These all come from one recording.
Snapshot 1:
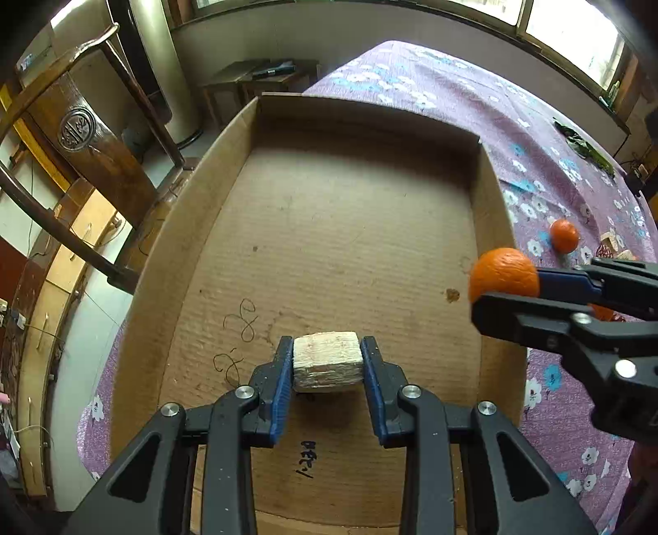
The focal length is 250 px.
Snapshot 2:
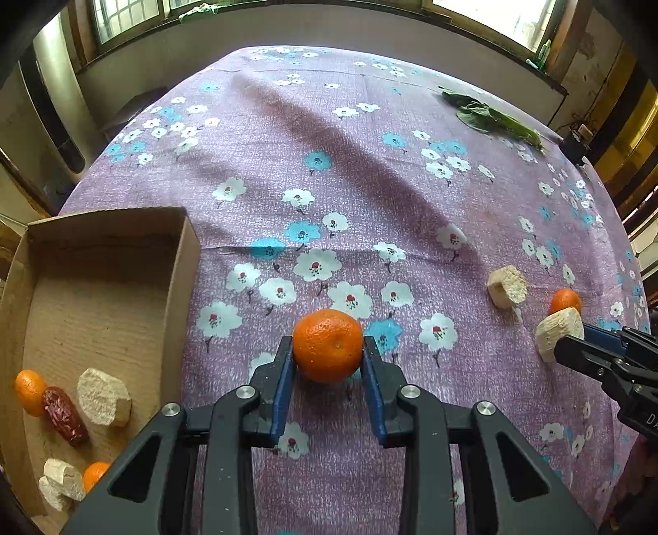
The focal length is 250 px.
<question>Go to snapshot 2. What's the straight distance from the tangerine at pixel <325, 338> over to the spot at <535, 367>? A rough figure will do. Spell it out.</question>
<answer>sixteen centimetres</answer>
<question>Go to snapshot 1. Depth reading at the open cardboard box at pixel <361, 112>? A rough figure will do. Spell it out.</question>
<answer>eighteen centimetres</answer>
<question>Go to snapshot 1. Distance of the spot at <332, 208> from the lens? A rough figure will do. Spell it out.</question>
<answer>seventeen centimetres</answer>
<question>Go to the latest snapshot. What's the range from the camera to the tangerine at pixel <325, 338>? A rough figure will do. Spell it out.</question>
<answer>ten centimetres</answer>
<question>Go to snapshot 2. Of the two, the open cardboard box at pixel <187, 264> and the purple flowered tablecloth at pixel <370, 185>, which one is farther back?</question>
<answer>the purple flowered tablecloth</answer>
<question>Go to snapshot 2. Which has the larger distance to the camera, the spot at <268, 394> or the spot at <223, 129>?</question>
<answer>the spot at <223, 129></answer>
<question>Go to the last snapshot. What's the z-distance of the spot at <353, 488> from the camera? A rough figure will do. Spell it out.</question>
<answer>ten centimetres</answer>
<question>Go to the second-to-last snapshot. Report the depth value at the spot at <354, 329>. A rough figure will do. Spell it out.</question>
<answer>fourteen centimetres</answer>
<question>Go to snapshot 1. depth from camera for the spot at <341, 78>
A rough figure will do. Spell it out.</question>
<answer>twenty-seven centimetres</answer>
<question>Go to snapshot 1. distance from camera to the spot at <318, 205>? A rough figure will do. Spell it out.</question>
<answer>seventeen centimetres</answer>
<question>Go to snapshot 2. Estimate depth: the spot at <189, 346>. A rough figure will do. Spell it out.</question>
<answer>thirteen centimetres</answer>
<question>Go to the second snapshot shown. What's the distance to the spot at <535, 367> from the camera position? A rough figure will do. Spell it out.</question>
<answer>thirteen centimetres</answer>
